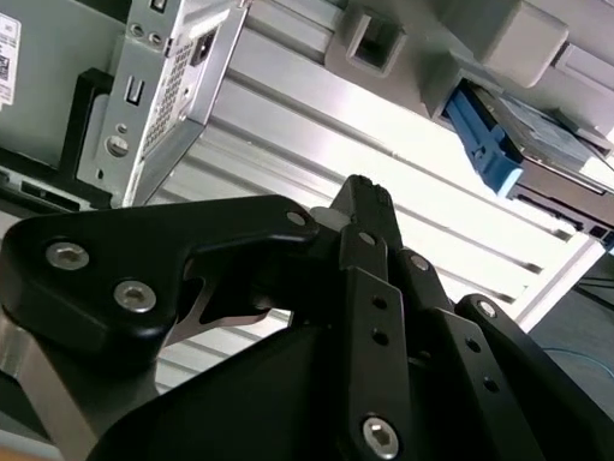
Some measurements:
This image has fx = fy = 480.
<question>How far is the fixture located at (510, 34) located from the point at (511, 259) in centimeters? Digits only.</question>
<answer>27.4</answer>
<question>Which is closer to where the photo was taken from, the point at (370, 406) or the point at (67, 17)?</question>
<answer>point at (370, 406)</answer>
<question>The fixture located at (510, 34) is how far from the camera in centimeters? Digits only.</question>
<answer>19.2</answer>
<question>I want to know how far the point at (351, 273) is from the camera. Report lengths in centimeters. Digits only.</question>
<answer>9.9</answer>
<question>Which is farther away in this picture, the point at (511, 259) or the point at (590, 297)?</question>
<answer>point at (590, 297)</answer>
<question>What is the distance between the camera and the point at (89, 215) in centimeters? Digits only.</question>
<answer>8.6</answer>
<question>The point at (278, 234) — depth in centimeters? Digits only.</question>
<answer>10.5</answer>
